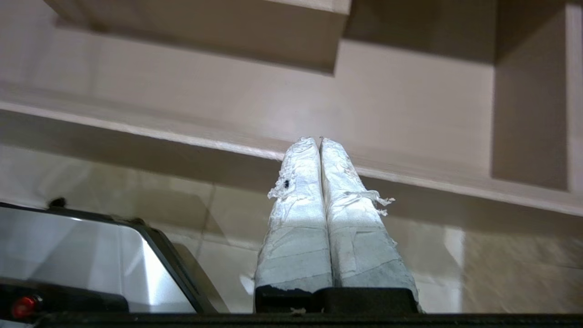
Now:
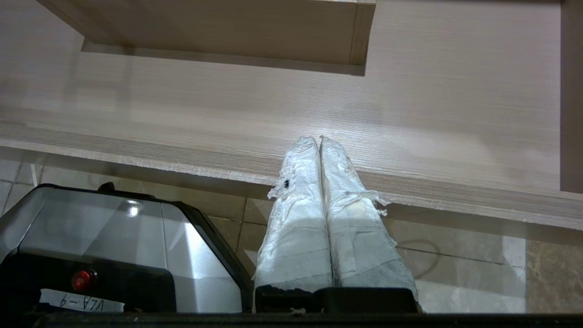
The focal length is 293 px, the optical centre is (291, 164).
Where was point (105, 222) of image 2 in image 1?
[56, 244]
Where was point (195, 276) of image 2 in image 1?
[151, 302]
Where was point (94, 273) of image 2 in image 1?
[39, 299]
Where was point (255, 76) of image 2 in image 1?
[224, 104]
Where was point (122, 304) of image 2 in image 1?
out of view
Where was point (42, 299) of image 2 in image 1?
out of view
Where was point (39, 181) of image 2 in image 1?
out of view
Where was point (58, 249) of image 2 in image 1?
out of view
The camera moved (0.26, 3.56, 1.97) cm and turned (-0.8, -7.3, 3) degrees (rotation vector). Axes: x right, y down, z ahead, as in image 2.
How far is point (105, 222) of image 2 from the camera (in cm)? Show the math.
Same point in image 1: (56, 244)
Lens distortion: small
With the camera's turn undone = (56, 244) rotated by (0.8, 7.3, -3) degrees = (116, 243)
Shift in y = 243 - 222 = 21 px
Pixels from centre = 243 - 164 = 79 px
Depth = (focal length * move down - pixels from centre * move ahead) / shift = (293 * 3.56 - 79 * 1.97) / 21 = (1043.08 - 155.63) / 21 = 887.45 / 21 = 42.3 cm
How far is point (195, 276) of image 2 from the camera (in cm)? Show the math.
Same point in image 1: (151, 302)
Lens distortion: small
With the camera's turn undone = (151, 302) rotated by (0.8, 7.3, -3) degrees = (202, 296)
Shift in y = 296 - 276 = 20 px
Pixels from centre = 296 - 164 = 132 px
Depth = (focal length * move down - pixels from centre * move ahead) / shift = (293 * 3.56 - 132 * 1.97) / 20 = (1043.08 - 260.04) / 20 = 783.04 / 20 = 39.2 cm
